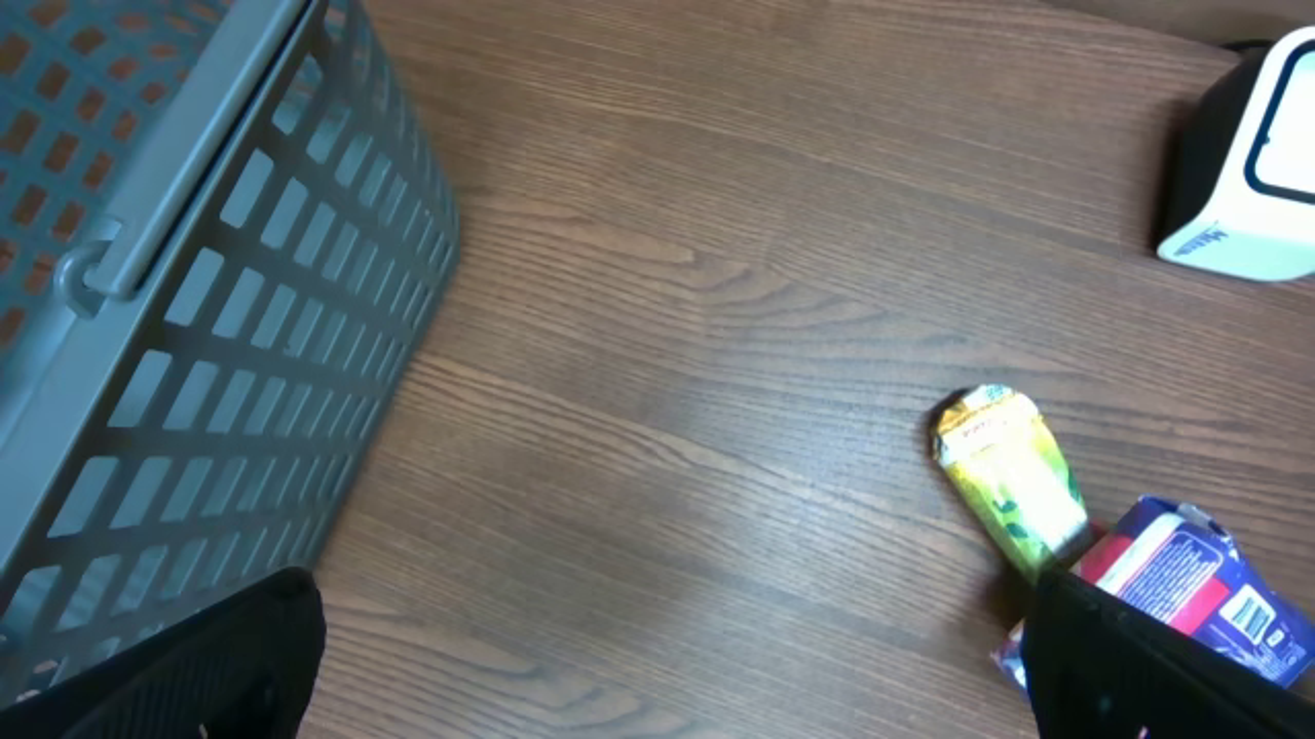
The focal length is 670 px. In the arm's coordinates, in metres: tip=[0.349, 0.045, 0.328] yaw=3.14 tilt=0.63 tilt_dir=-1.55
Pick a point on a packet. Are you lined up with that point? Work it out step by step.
Packet: at (1166, 563)
Going straight down, the gripper lands at: (664, 516)
Error right in the picture ≈ 0.250 m
Error up in the picture ≈ -0.019 m
Picture right, in the arm's axes = (cos(yaw), sin(yaw)) = (cos(3.14), sin(3.14)) = (-1.000, 0.002)
Picture up, in the arm's axes = (-sin(yaw), cos(yaw)) = (-0.002, -1.000)
Move = error right × picture right + error up × picture up = 0.250 × (-1.000, 0.002) + (-0.019) × (-0.002, -1.000) = (-0.250, 0.019) m
Goal = tip + move = (0.349, 0.045) + (-0.250, 0.019) = (0.099, 0.064) m
Length of the move = √((-0.250)² + 0.019²) = 0.251 m
Lined up (within 0.02 m)? 0.251 ≥ 0.02, so no
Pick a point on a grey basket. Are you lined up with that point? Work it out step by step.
Grey basket: at (253, 243)
Going straight down, the gripper lands at: (664, 516)
Error right in the picture ≈ -0.143 m
Error up in the picture ≈ 0.100 m
Picture right, in the arm's axes = (cos(yaw), sin(yaw)) = (cos(3.14), sin(3.14)) = (-1.000, 0.002)
Picture up, in the arm's axes = (-sin(yaw), cos(yaw)) = (-0.002, -1.000)
Move = error right × picture right + error up × picture up = -0.143 × (-1.000, 0.002) + 0.100 × (-0.002, -1.000) = (0.143, -0.100) m
Goal = tip + move = (0.349, 0.045) + (0.143, -0.100) = (0.492, -0.055) m
Length of the move = √(0.143² + (-0.100)²) = 0.174 m
Lined up (within 0.02 m)? 0.174 ≥ 0.02, so no
